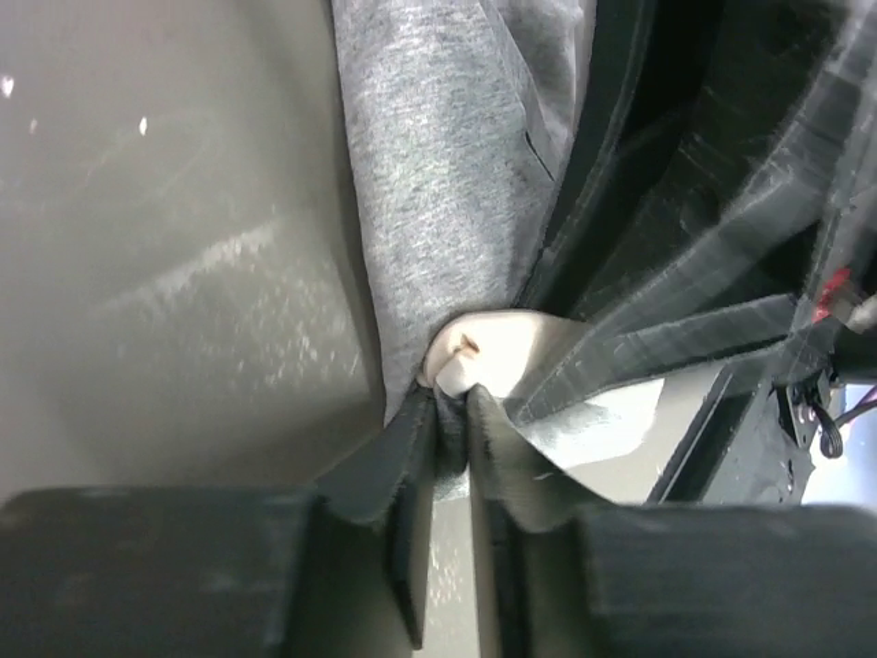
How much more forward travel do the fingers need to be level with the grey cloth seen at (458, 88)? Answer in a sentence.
Along the gripper's pointing direction, the grey cloth seen at (458, 88) lies ahead of the fingertips by 5.3 cm.
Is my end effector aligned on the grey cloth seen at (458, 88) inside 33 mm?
No
